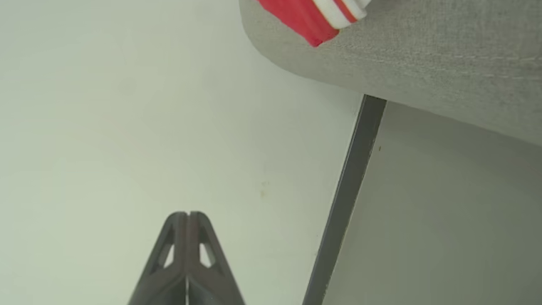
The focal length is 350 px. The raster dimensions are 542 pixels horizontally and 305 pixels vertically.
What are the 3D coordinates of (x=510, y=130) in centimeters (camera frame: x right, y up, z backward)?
(12.8, 1.1, -21.9)

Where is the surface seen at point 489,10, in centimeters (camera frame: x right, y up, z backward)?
(8.9, 5.8, -17.3)

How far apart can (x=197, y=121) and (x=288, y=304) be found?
50.0 centimetres

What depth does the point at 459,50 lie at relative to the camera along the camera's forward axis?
0.637 feet

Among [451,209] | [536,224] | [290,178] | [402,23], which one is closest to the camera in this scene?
[402,23]

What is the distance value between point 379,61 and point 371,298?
0.581 m

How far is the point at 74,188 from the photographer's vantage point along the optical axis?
55.2cm

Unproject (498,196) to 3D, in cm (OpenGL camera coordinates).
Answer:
(29.7, -6.1, -51.5)

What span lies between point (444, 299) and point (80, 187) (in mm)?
618

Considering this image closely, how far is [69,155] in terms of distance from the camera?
53.3 cm

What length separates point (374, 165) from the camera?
734 millimetres

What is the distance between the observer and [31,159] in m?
0.511

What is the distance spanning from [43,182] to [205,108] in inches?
11.83

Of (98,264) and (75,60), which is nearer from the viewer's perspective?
(75,60)

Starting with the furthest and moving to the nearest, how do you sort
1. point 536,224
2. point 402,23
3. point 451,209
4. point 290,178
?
point 290,178 > point 451,209 > point 536,224 > point 402,23

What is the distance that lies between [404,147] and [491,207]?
0.606ft

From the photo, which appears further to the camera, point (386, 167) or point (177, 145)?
point (386, 167)

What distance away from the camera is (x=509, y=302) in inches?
18.82

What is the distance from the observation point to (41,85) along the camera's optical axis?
48.8 cm

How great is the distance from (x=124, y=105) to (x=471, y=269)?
1.870 ft

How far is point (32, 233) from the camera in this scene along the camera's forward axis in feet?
1.794

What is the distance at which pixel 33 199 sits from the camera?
53.0cm

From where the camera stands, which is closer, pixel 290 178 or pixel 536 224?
pixel 536 224
